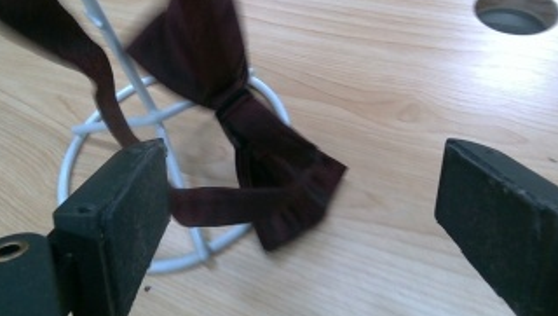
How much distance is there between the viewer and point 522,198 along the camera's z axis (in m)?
0.071

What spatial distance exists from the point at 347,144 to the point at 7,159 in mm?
209

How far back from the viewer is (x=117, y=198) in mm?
71

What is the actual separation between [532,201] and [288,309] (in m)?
0.120

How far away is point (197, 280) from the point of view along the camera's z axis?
0.583 ft

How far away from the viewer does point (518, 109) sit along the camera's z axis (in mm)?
202

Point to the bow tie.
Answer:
(253, 114)

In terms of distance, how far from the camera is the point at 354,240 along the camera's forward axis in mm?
178

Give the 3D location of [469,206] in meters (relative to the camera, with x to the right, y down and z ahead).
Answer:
(0.043, 0.011, 0.086)

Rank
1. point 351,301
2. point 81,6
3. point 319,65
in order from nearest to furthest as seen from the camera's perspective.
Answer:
point 351,301 < point 319,65 < point 81,6

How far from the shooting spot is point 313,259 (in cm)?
17.6

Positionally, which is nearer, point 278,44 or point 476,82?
point 476,82

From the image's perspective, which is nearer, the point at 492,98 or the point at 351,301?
the point at 351,301

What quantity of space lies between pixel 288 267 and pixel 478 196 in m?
0.108

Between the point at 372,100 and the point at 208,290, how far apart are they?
0.134 metres

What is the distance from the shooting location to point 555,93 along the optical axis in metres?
0.204

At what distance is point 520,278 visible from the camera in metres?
0.073

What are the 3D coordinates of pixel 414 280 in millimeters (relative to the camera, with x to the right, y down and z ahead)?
(58, 52, 165)
